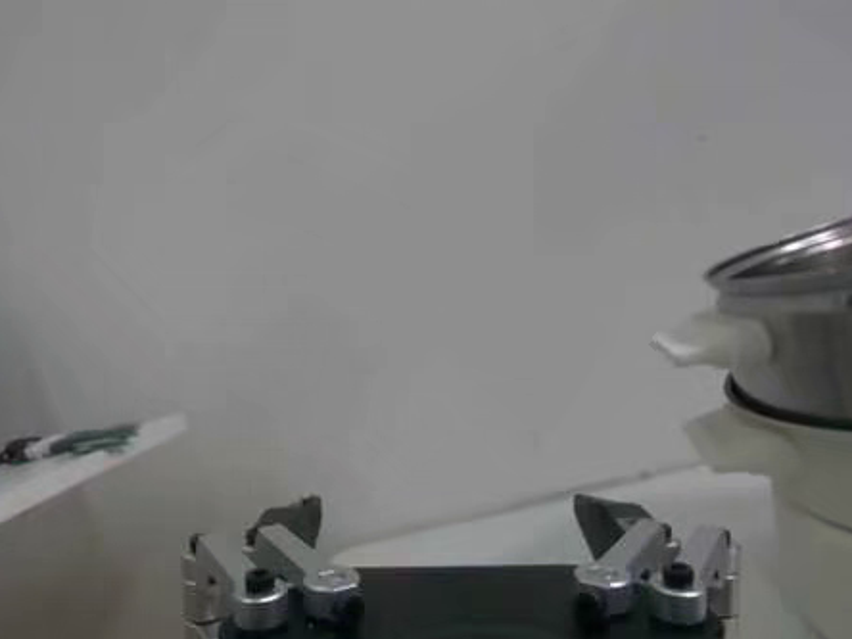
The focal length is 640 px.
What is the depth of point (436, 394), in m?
0.712
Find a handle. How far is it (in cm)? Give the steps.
Location: (724, 342)
Edge pixels: (657, 335), (770, 344)
Size in pixels = √((770 - 657)² + (344 - 335)²) = 113 px
Real size ≈ 6.1 cm
Distance = focal length · real size / size in pixels = 640 · 6.1 / 113 = 34.5 cm
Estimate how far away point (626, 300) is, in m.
0.658
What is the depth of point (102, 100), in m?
0.722
